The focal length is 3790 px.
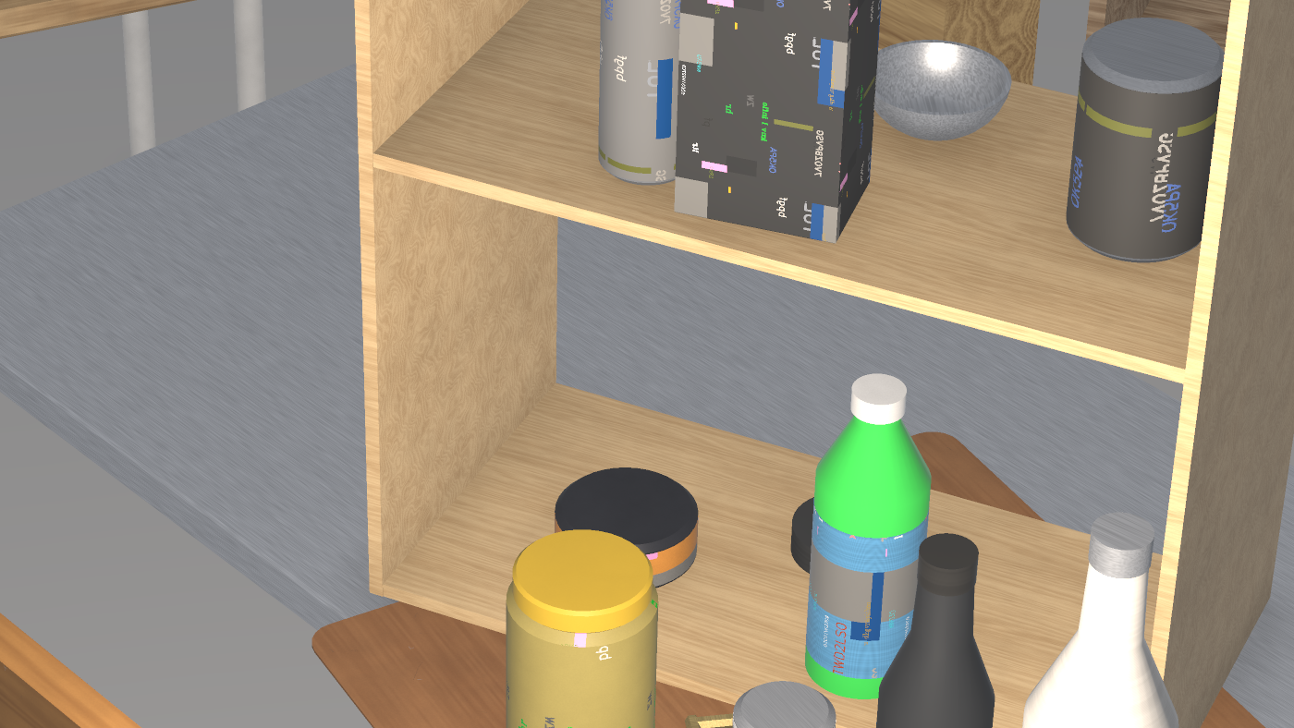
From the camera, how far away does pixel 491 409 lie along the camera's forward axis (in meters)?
2.32

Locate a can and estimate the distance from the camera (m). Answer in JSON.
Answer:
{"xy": [1143, 139], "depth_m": 1.942}

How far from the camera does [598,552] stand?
2.04m

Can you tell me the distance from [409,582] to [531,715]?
21.2 cm

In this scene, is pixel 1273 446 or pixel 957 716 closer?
pixel 957 716

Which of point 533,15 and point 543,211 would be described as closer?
point 543,211

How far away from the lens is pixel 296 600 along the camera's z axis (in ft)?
7.41

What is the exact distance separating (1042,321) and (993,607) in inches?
12.92

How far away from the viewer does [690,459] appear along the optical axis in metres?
2.34

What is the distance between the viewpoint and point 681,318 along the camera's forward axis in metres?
2.49

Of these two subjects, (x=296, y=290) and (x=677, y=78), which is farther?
(x=296, y=290)

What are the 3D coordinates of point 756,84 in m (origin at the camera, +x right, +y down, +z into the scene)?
(0.057, -0.144, 1.960)

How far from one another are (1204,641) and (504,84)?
49.8cm

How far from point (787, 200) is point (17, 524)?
5.943ft

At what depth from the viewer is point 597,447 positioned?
2.35m

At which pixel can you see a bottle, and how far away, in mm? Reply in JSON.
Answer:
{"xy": [865, 542], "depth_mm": 2090}

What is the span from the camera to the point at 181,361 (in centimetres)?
243.5

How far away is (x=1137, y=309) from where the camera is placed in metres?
1.95

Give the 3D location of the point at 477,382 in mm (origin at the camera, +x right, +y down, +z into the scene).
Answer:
(-102, 11, 2285)
